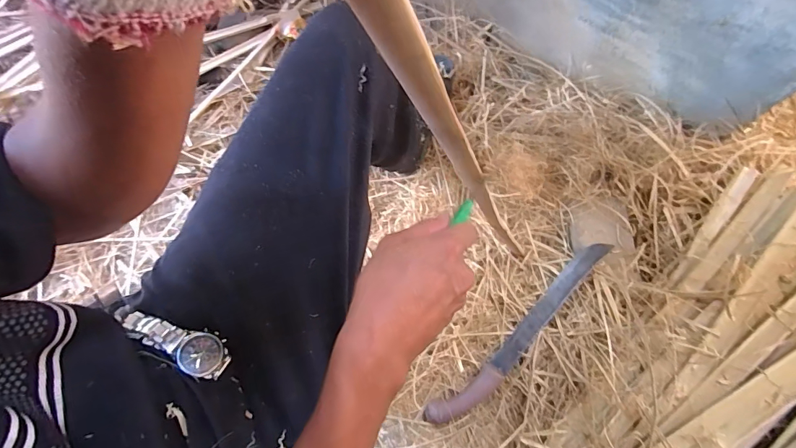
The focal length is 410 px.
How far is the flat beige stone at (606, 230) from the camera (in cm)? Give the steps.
Edges: (569, 227), (630, 227)
Real size ≈ 10.8 cm
Apparent size = 630 - 569 = 61 px
Distance from the camera = focal length × real size / apparent size = 410 × 10.8 / 61 = 72.6 cm
